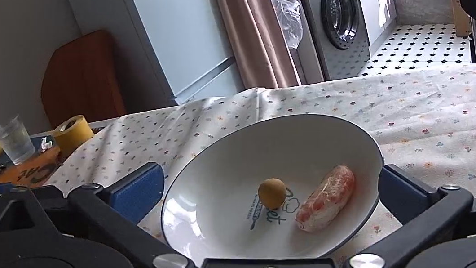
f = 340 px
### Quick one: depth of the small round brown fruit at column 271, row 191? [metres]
around 0.294 m

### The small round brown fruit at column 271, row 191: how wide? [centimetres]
around 2.5 cm

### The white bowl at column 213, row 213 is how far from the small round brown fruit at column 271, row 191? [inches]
around 2.5 in

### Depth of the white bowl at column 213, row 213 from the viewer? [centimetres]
around 30.8 cm

